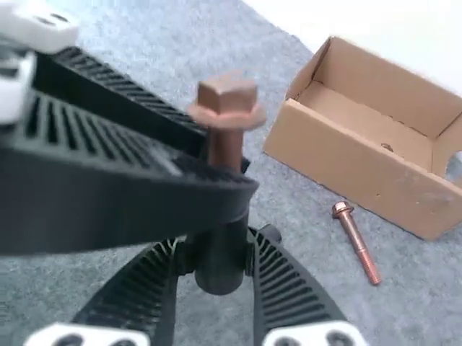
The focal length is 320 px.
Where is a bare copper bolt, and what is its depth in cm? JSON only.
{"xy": [342, 209], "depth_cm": 29.5}
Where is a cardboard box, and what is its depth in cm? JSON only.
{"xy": [354, 106], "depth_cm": 44.0}
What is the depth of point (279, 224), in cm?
28.4
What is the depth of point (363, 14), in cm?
43.9
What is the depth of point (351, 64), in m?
0.424
